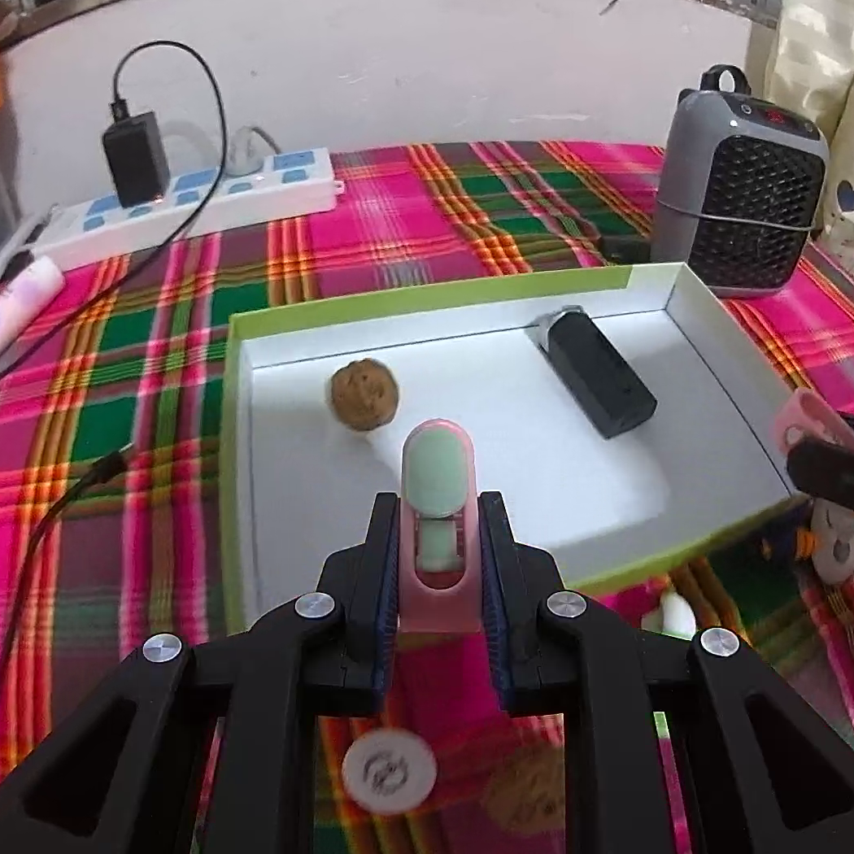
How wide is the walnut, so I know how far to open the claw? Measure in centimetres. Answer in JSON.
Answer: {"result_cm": 3.0}
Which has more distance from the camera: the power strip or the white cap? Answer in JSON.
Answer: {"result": "power strip"}
